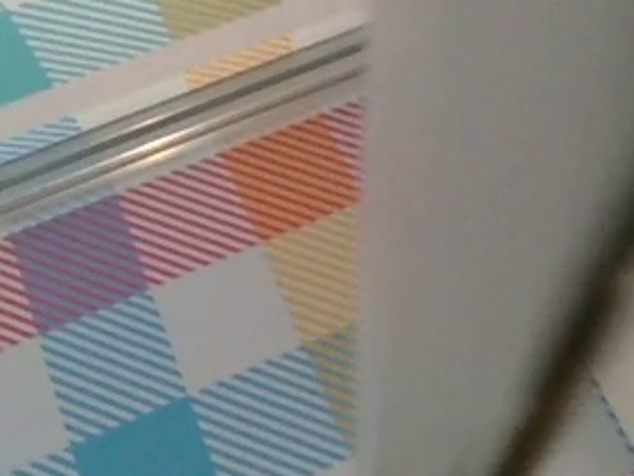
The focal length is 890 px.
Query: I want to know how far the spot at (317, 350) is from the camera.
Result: 25.3 in
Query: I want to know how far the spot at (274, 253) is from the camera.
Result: 26.6 in
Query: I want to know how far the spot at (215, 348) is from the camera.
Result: 25.6 in
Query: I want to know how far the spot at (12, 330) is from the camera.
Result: 26.3 in
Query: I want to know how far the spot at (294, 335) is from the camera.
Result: 25.5 in
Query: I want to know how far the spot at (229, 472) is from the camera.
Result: 24.2 in
